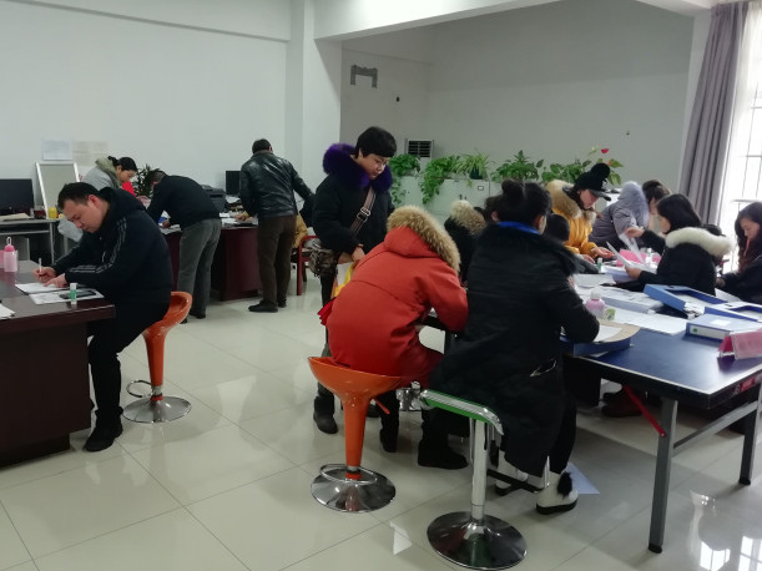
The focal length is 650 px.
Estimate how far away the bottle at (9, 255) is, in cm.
381.2
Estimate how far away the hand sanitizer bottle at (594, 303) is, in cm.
299.7
